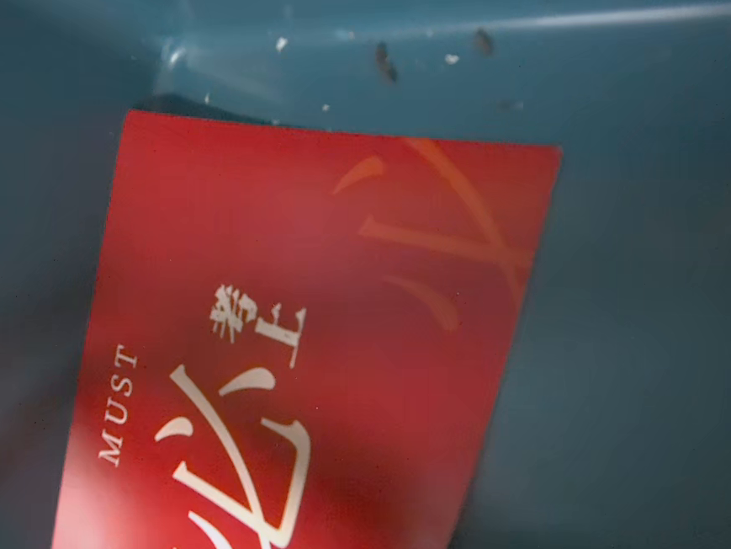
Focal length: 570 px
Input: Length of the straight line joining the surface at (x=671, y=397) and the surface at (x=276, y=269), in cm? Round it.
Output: 6
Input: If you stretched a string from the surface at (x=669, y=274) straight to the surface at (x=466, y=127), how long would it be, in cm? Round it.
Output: 3
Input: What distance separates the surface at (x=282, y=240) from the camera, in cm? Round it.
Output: 10
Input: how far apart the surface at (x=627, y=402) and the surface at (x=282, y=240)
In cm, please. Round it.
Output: 5
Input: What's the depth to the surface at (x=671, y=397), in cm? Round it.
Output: 9
